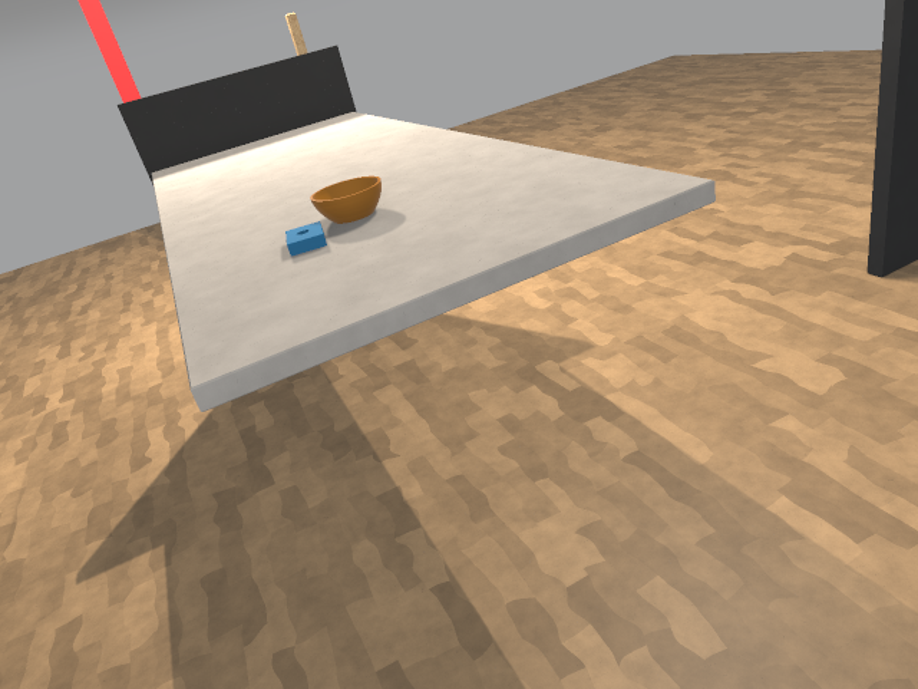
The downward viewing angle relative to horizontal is 28°.
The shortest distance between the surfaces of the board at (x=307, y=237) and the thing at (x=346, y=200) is 1.8 cm.
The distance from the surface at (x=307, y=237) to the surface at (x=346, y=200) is 9.4 cm.
